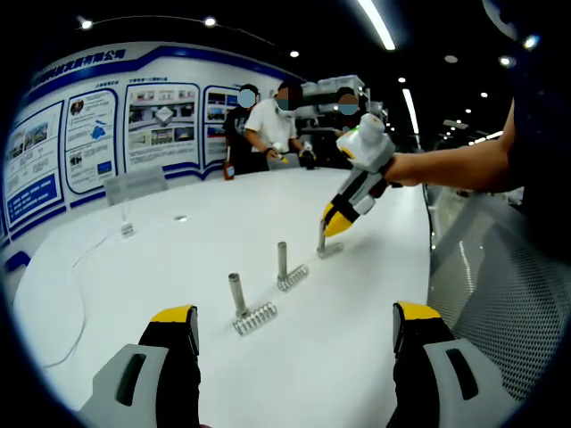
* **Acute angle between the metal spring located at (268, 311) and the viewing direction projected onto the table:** 49 degrees
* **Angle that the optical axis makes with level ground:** 20 degrees
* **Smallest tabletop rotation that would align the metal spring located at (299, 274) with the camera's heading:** 50 degrees
